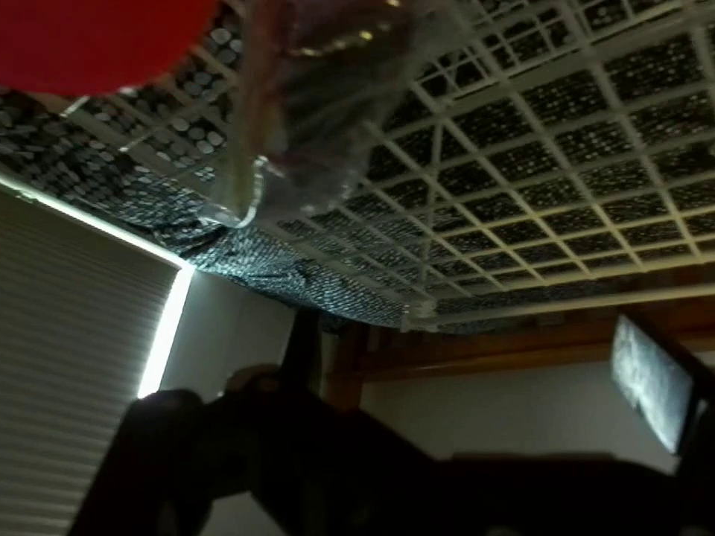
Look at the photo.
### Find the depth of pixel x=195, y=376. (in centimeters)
97.8

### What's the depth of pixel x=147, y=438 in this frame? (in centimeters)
9.7

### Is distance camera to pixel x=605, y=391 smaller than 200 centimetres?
Yes

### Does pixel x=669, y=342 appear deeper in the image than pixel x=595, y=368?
No

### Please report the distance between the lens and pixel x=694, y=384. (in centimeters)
12.4

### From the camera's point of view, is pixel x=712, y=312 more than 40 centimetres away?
Yes

